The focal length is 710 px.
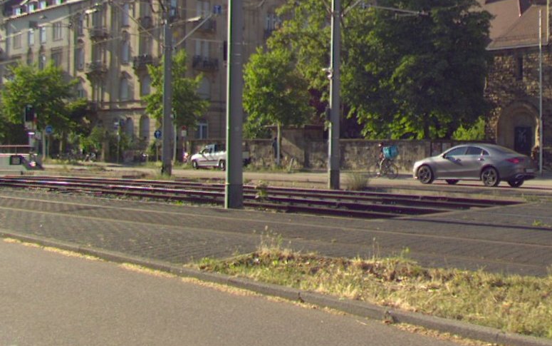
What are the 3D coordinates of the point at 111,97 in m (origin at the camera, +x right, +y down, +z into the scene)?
(-15.88, -7.32, 72.73)

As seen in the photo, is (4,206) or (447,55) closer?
(4,206)

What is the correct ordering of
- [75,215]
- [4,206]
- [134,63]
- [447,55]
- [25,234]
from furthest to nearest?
[134,63] → [447,55] → [4,206] → [75,215] → [25,234]

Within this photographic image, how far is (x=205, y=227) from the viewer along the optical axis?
11.3m

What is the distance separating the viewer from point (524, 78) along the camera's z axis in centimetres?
3891

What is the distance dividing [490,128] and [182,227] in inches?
1278

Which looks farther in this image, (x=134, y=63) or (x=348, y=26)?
(x=134, y=63)

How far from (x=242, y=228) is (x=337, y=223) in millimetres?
1644

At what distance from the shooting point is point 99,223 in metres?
12.4

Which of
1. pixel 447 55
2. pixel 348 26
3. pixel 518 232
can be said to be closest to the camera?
pixel 518 232

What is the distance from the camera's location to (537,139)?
3839 cm

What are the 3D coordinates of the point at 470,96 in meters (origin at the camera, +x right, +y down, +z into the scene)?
(11.05, -4.16, 39.00)

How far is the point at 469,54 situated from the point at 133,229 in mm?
28861

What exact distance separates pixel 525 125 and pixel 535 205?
26.4 meters

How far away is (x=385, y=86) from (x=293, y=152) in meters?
7.00

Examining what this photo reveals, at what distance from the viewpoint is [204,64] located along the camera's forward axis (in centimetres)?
6739

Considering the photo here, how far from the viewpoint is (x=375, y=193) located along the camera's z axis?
836 inches

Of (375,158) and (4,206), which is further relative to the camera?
(375,158)

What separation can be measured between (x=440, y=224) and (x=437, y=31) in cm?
2639

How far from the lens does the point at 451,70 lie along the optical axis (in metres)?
36.3

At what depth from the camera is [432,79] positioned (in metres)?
35.3

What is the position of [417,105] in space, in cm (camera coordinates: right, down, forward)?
(776, -354, 3795)

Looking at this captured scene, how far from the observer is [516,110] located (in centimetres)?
3949
